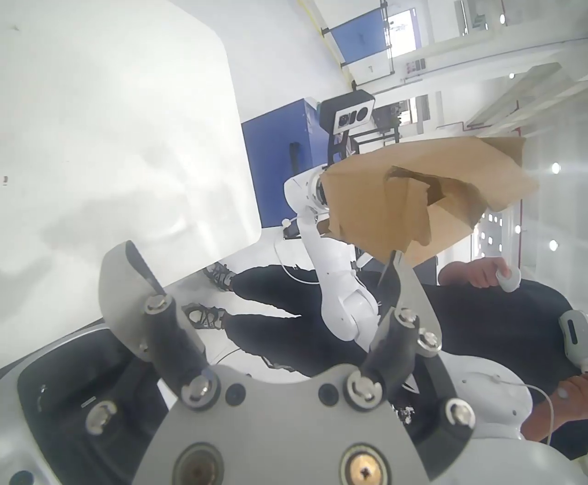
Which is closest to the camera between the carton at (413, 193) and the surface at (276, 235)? carton at (413, 193)
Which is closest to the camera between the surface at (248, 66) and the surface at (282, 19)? surface at (248, 66)
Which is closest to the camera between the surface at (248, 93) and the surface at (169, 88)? surface at (169, 88)
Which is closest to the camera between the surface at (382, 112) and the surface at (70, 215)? surface at (70, 215)
